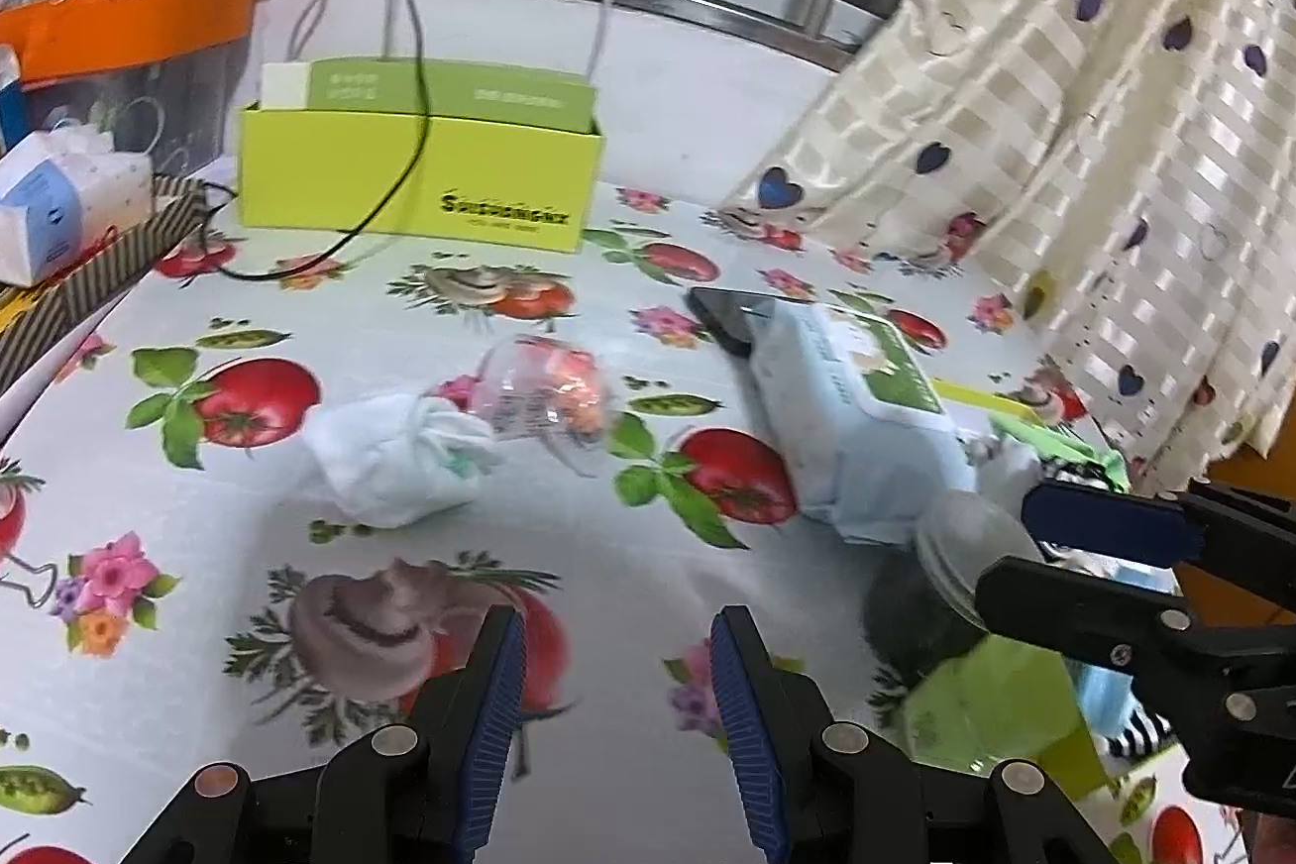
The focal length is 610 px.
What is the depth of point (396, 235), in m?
0.410
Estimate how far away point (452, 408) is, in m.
0.228
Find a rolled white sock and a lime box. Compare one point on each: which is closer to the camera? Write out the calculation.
Rolled white sock: at (393, 458), depth ≈ 20.9 cm
Lime box: at (427, 170), depth ≈ 37.9 cm
Compare the depths: 20.9 < 37.9
Answer: rolled white sock
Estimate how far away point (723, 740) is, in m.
0.197
